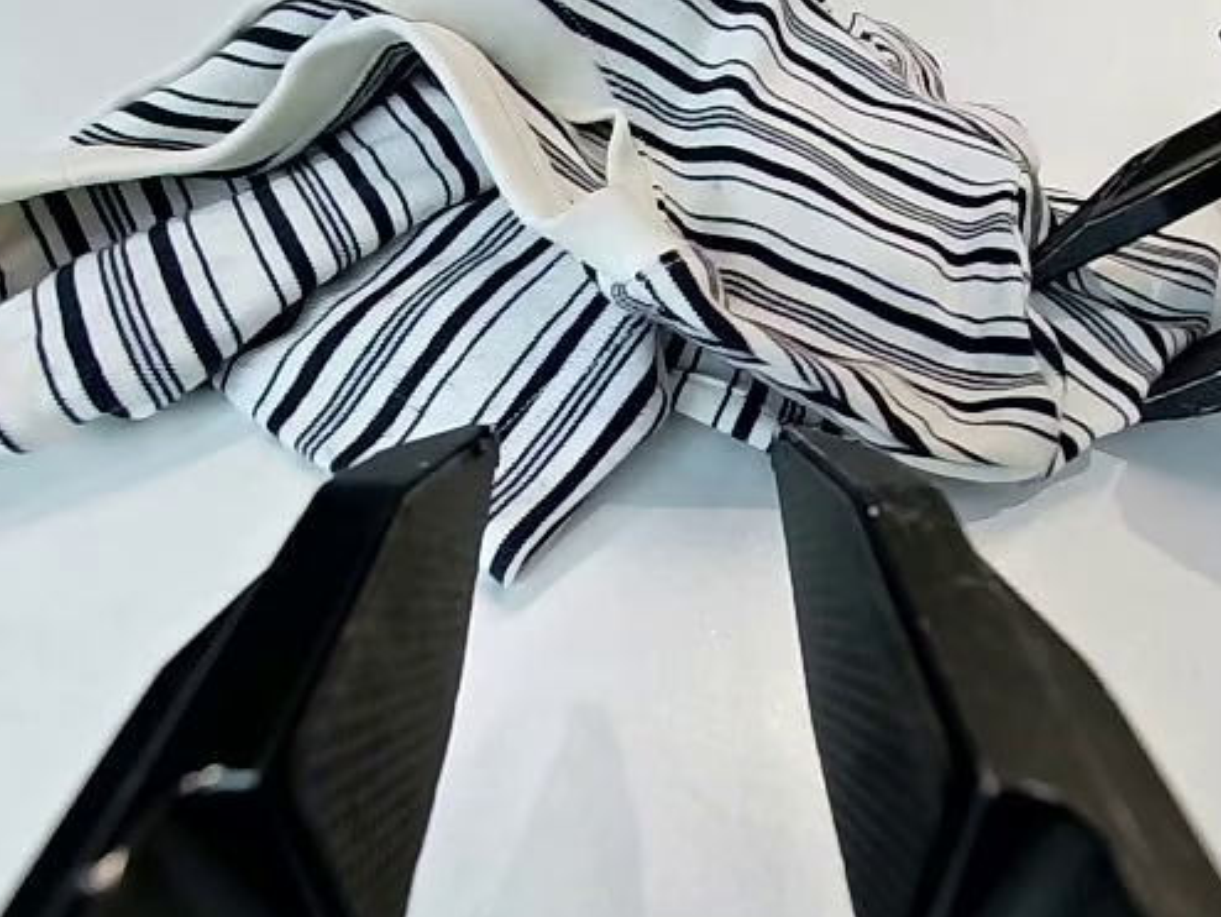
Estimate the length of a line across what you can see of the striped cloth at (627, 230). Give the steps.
Actual size ≈ 25.4 cm
Endpoints: (117, 104), (1163, 363)
Apparent size = √((1163 - 117)² + (363 - 104)²) = 1078 px
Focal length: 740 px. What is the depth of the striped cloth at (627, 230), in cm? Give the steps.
Distance = focal length · actual size / apparent size = 740 · 25.4 / 1078 = 17.4 cm
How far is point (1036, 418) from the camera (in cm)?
17.4
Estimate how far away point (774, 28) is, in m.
0.20
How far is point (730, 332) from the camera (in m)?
0.14
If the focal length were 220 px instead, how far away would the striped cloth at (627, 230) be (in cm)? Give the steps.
Distance = focal length · actual size / apparent size = 220 · 25.4 / 1078 = 5.2 cm
